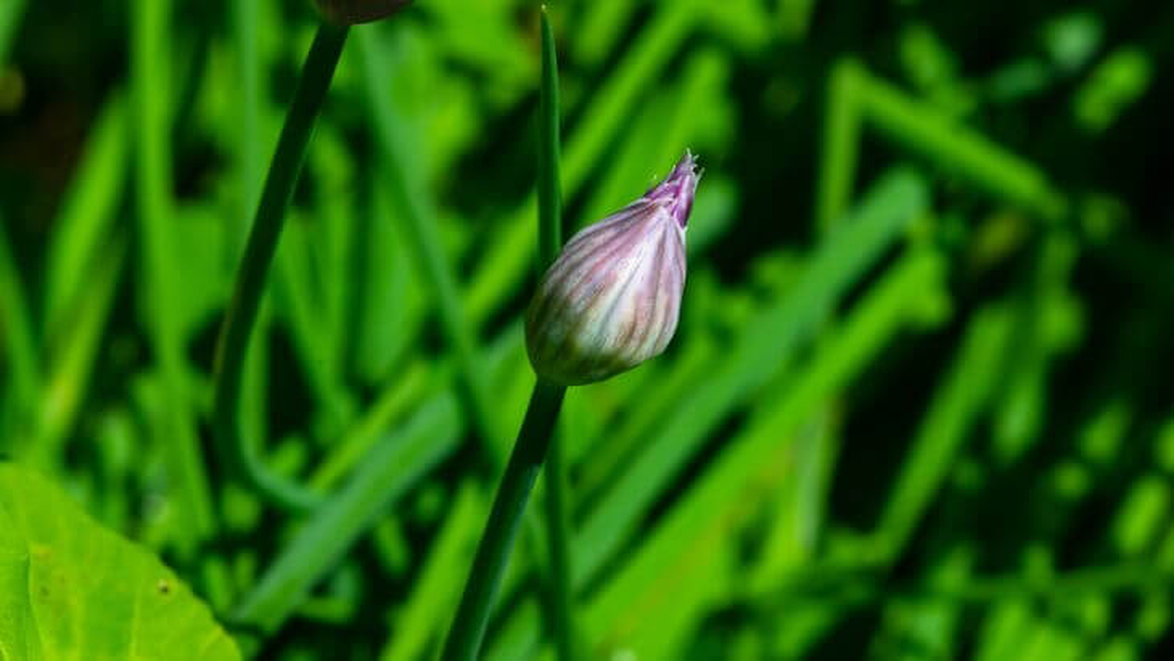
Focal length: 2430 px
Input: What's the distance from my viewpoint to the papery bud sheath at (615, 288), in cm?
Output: about 19.4 cm
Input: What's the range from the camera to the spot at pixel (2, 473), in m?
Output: about 0.238 m
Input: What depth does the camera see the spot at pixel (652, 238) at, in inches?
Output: about 7.7 in
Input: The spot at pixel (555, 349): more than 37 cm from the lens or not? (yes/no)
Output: no
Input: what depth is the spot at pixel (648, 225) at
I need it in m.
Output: about 0.197 m
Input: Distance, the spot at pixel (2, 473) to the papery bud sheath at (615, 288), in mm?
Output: about 76 mm
